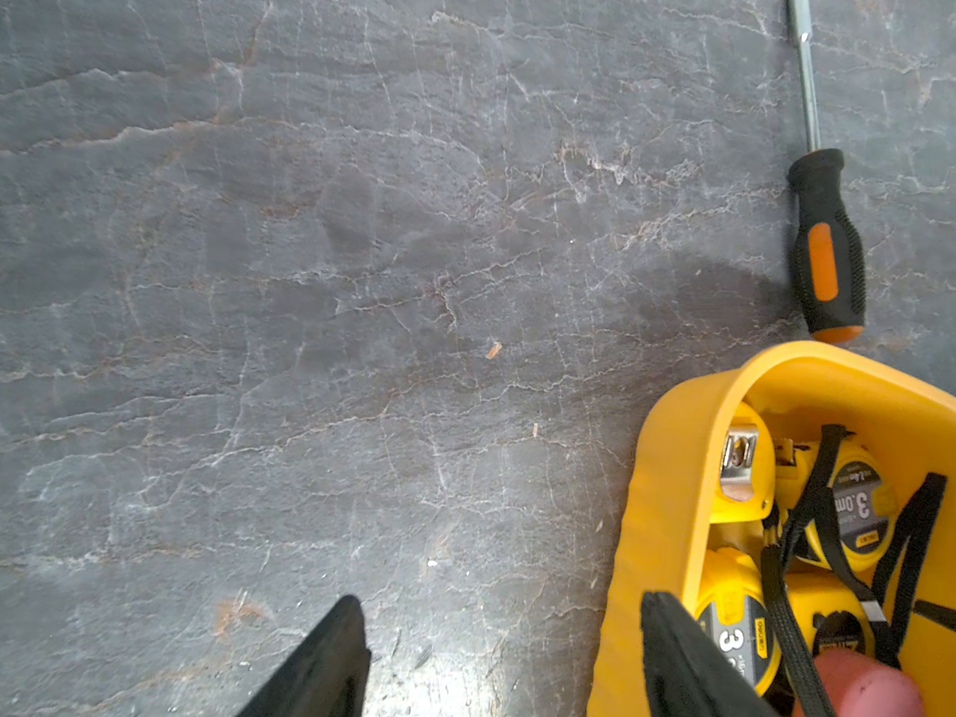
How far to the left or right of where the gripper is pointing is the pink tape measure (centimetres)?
15.6 centimeters right
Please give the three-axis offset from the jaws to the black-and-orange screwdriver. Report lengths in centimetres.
16.8 centimeters right, 4.2 centimeters up, 16.5 centimeters forward
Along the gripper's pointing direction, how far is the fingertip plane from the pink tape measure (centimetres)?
roughly 4.3 centimeters
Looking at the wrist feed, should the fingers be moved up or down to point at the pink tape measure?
down
